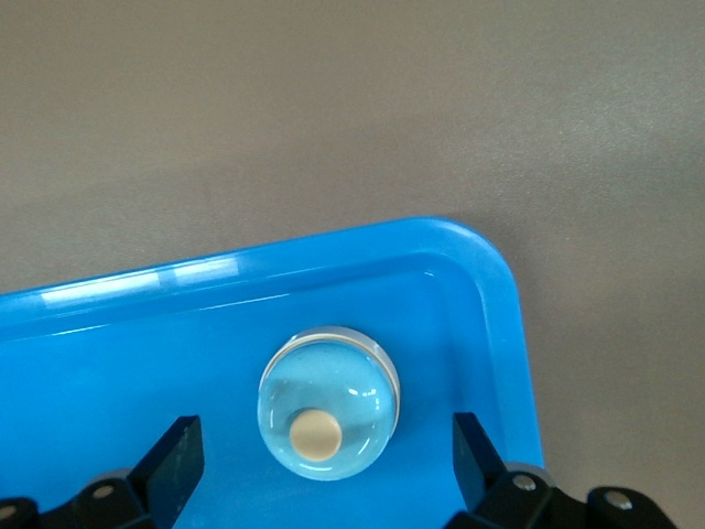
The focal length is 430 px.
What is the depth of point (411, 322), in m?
0.194
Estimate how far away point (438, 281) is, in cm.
19.0
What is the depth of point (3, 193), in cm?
21.2
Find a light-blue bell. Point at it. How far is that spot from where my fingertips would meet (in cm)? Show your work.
Where the fingertips would meet: at (327, 421), depth: about 16.4 cm
Light-blue bell: at (329, 402), depth: about 16.4 cm
Ahead = object depth - fingertip depth = 16.4 - 16.4 = 0.0 cm
Right of the fingertips: about 0.1 cm
Down from the fingertips: about -0.7 cm
Total distance = sqrt(ahead^2 + right^2 + down^2) = sqrt(0.0^2 + 0.1^2 + (-0.7)^2) = 0.7 cm
